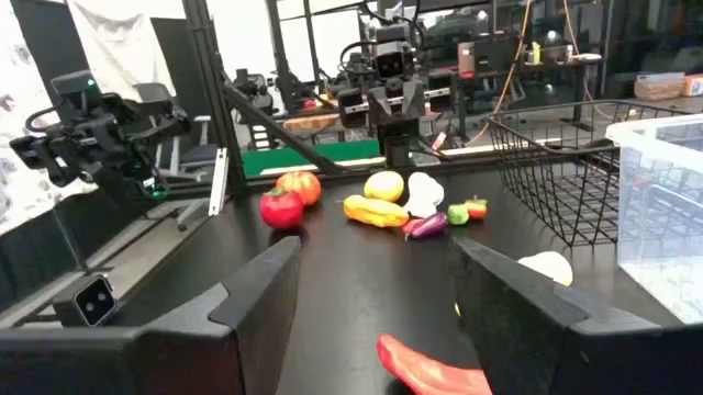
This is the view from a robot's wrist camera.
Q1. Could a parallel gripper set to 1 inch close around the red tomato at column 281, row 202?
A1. No.

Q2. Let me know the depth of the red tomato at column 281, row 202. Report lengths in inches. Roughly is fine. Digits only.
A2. 22

